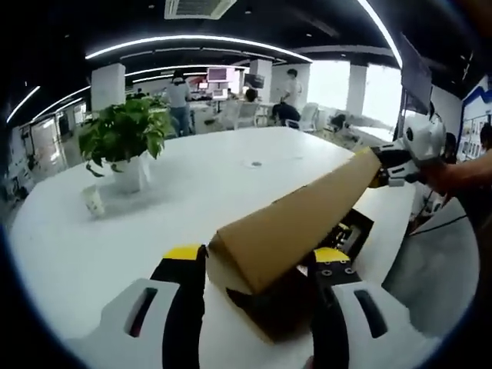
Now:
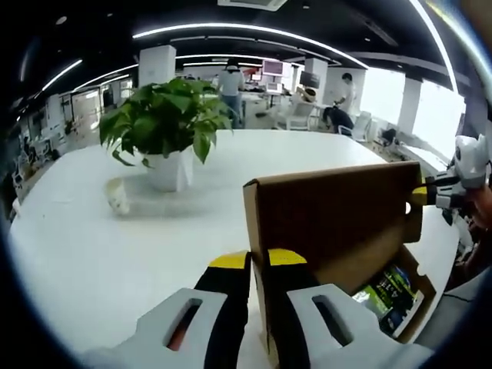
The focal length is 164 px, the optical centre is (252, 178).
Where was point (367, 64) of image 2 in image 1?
[312, 58]
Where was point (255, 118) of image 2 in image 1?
[204, 126]
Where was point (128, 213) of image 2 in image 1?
[104, 213]
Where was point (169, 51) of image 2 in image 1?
[119, 69]
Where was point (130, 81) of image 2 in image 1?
[83, 104]
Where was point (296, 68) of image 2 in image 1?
[242, 71]
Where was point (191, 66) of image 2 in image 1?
[139, 82]
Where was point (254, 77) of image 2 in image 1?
[201, 85]
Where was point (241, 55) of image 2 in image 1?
[188, 65]
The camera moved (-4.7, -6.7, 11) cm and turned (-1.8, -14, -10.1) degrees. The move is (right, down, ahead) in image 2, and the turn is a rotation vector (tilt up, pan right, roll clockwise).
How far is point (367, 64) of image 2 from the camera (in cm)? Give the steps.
Same point in image 1: (312, 58)
Lens distortion: too large to triangulate
Estimated depth: about 365.3 cm
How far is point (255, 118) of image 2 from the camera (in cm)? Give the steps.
Same point in image 1: (204, 126)
Lens distortion: small
Corrected for the turn = (204, 126) rotated by (1.8, 14, 10.1) degrees = (255, 118)
Parallax in x = 255 - 255 = 0 px, too small to triangulate
Estimated depth: about 306.5 cm
